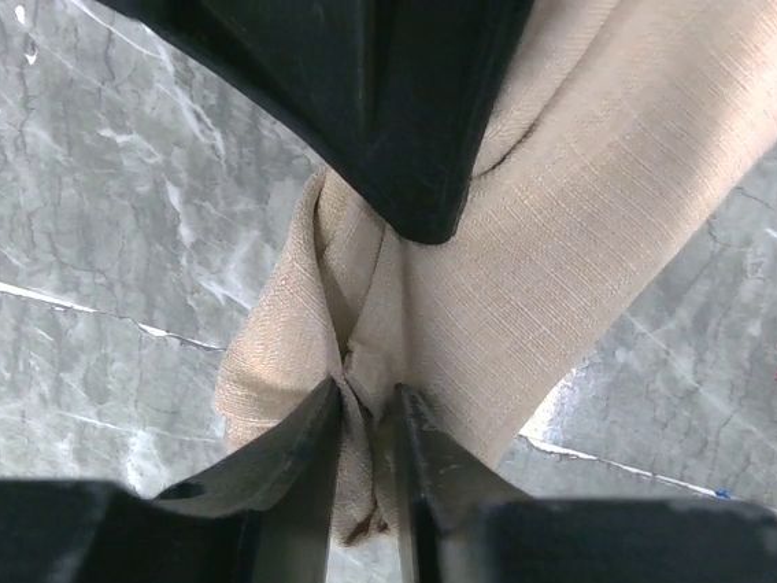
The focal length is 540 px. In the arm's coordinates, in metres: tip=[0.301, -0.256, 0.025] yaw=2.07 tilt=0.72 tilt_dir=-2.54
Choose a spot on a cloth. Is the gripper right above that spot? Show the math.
Cloth: pixel (639, 106)
Where the gripper would land: (367, 396)
Gap right in the picture ≈ 0.066 m
Gap up in the picture ≈ 0.076 m
Picture right, in the arm's axes = (cos(yaw), sin(yaw)) = (cos(2.07), sin(2.07)) = (-0.479, 0.878)
Picture up, in the arm's axes = (-sin(yaw), cos(yaw)) = (-0.878, -0.479)
Move = gap right × picture right + gap up × picture up = 0.066 × (-0.479, 0.878) + 0.076 × (-0.878, -0.479) = (-0.098, 0.022) m
New position = tip + move = (0.301, -0.256) + (-0.098, 0.022) = (0.203, -0.234) m
Distance to move = √((-0.098)² + 0.022²) = 0.100 m
Lined up (within 0.02 m)? 0.100 ≥ 0.02, so no
